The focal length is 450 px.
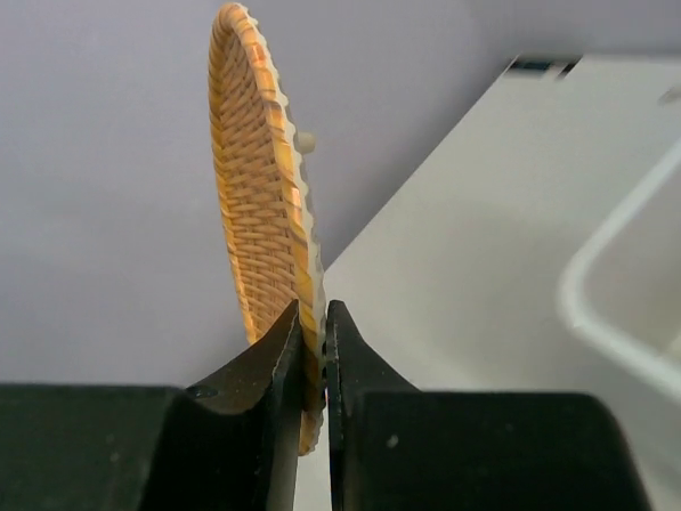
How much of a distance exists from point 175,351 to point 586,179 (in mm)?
584

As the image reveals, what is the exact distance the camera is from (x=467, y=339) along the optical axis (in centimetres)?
46.8

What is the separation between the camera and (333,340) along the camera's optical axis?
0.348ft

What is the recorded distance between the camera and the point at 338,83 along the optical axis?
618 millimetres

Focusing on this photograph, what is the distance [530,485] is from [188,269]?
62.6cm

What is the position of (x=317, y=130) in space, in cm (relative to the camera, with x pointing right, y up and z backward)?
(-3.2, 17.5, -62.9)

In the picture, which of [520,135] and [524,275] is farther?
[520,135]

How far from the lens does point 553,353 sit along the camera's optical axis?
15.96 inches

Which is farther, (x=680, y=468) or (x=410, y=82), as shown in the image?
(x=410, y=82)

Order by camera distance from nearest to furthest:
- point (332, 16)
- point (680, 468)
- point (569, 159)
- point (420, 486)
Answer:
point (420, 486) < point (680, 468) < point (569, 159) < point (332, 16)

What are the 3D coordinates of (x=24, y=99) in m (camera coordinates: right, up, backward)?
(-0.330, 0.162, -0.460)

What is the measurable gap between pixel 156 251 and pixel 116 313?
100mm

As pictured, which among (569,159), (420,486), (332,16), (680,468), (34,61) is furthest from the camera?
(332,16)

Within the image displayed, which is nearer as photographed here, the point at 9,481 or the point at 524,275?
the point at 9,481

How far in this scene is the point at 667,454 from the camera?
317mm

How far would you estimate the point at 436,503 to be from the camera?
0.095ft

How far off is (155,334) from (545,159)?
1.857 ft

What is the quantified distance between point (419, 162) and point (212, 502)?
72.2cm

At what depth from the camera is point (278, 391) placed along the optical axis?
0.078m

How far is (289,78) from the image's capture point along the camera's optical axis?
58.3 centimetres

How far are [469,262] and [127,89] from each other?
43.8cm

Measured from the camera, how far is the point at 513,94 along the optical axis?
64.2 cm

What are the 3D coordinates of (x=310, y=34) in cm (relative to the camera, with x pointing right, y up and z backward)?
(-3.8, 28.4, -57.6)
